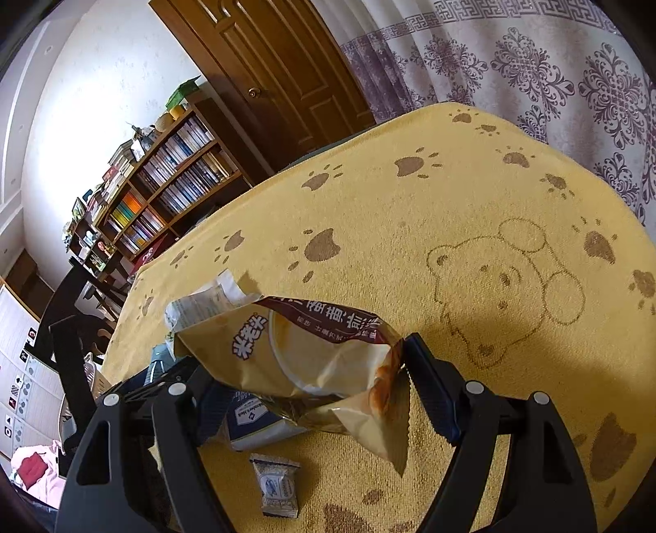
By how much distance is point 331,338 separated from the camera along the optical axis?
8.9 cm

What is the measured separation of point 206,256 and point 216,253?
29 millimetres

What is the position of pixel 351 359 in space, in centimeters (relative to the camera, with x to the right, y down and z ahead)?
(0.9, 3.1, 8.3)

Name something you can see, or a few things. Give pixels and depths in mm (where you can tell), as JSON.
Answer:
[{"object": "tan bag", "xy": [328, 365], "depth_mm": 81}, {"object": "small sachet", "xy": [276, 486]}]

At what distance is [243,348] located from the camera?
3.16 inches

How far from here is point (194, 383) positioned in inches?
2.82

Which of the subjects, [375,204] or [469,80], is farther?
[469,80]

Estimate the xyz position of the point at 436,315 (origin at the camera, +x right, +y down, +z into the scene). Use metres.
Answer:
(0.071, 0.029, 0.150)

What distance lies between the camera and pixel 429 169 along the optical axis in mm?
243

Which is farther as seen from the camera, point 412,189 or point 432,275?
point 412,189

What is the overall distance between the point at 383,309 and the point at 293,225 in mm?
167

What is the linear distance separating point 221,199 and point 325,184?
5.439ft

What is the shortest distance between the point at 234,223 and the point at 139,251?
7.164ft

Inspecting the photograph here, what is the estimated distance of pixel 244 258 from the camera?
1.005ft

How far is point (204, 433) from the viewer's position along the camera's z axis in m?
0.06

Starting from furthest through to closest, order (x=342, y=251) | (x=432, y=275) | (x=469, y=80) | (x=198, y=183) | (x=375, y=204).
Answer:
(x=198, y=183) > (x=469, y=80) > (x=375, y=204) > (x=342, y=251) > (x=432, y=275)

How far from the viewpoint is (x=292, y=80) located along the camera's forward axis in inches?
46.41

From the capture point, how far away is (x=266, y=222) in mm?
336
